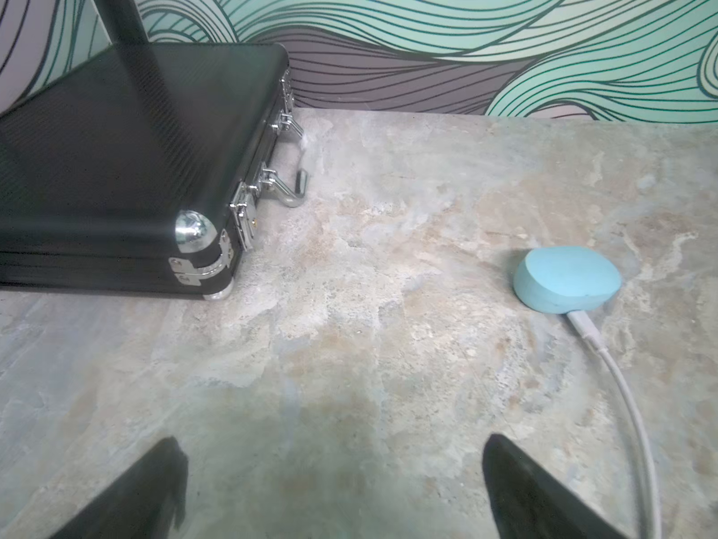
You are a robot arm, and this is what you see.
- what depth is the white lead at [633, 411] at
Tell me briefly.
- Somewhere near 174 millimeters.
- Distance between the white lead at [633, 411] and point [1, 214] please
Tell me briefly.
- ~356 millimeters
- What distance is point [68, 218] from the camera at? Answer in a sentence.
- Its depth is about 149 millimeters.
- Point [399, 352] — depth? Tell me briefly.
- Roughly 190 millimeters from the viewpoint.
- In this picture, how far from the camera is point [483, 320]? Answer in a sentence.
- Point [483, 320] sits about 211 millimeters away.
- Which is the closer of the two, point [665, 60] or point [1, 214]? Tell me briefly.
- Point [1, 214], by the look of it.
- how far is it point [665, 60] to point [483, 320]
Tell me briefly.
- Best guess: 412 millimeters.
